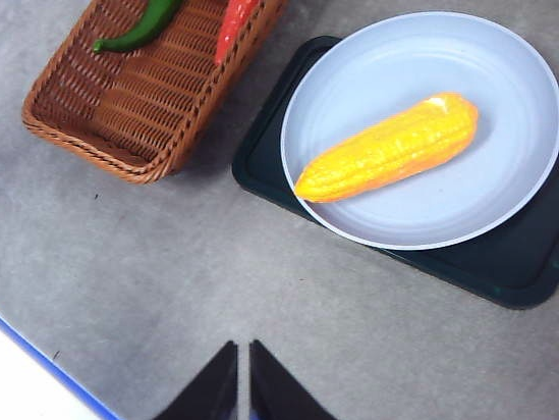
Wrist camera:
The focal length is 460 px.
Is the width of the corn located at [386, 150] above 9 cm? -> nope
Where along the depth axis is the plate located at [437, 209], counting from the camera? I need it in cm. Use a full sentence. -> Relative to the camera, the plate located at [437, 209] sits at a depth of 34.4 cm.
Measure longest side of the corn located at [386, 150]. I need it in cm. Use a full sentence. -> Judging from the image, the corn located at [386, 150] is about 13.6 cm long.
